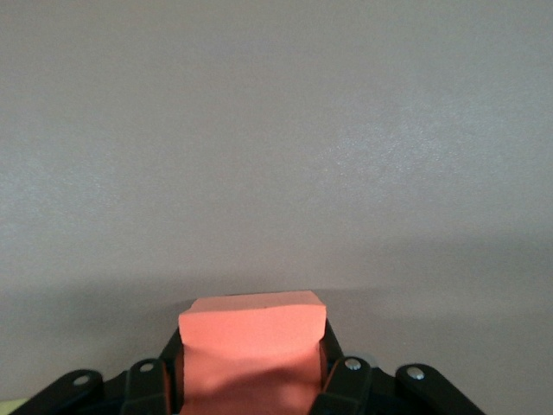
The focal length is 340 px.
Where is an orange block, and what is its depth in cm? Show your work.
Pixel: (252, 354)
Endpoints: (185, 353), (319, 353)
Span in the image = 319 − 185 = 134 px
Actual span ≈ 5.4 cm
Depth = focal length × actual span ÷ span in the image = 340 × 5.4 ÷ 134 = 13.7 cm
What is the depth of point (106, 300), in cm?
19.9
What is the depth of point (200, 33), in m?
0.208
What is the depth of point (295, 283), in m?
0.201
